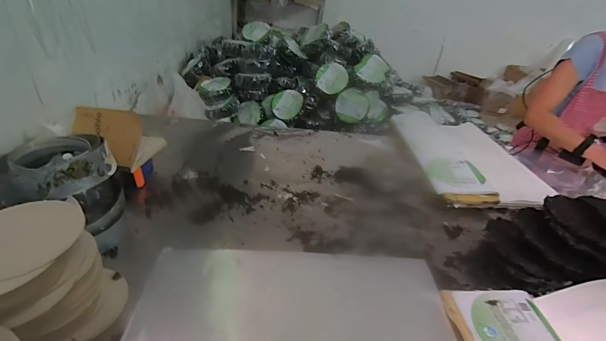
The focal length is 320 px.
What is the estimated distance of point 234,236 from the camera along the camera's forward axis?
69.1 centimetres

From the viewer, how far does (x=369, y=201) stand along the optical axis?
857mm

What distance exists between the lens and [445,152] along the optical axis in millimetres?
1030

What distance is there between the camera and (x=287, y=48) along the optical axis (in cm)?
155.0

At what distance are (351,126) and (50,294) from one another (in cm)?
128.7

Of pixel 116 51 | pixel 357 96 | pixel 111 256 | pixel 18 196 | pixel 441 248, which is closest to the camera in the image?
pixel 18 196

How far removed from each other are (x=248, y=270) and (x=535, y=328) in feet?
1.638

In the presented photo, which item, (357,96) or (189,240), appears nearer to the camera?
(189,240)

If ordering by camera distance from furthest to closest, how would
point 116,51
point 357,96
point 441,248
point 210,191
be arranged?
point 357,96 > point 116,51 > point 210,191 > point 441,248

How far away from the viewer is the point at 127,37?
43.24 inches

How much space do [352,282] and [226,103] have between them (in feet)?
3.636

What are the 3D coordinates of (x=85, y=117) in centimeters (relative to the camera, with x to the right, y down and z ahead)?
(-53.3, -12.9, 77.7)

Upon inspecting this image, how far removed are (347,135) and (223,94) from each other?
660mm

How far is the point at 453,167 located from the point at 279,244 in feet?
1.952

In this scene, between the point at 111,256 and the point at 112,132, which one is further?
the point at 112,132

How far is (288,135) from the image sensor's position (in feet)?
3.631

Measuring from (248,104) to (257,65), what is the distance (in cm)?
18.7

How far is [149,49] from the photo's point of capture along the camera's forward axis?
1292 mm

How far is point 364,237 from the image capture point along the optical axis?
2.396 ft

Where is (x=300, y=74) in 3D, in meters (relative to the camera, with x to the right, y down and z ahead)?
(-0.015, -0.508, 1.681)

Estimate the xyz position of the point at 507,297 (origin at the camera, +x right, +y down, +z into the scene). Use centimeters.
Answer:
(37.4, 23.4, 58.1)

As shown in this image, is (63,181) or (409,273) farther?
(409,273)

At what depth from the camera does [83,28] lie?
2.676 feet
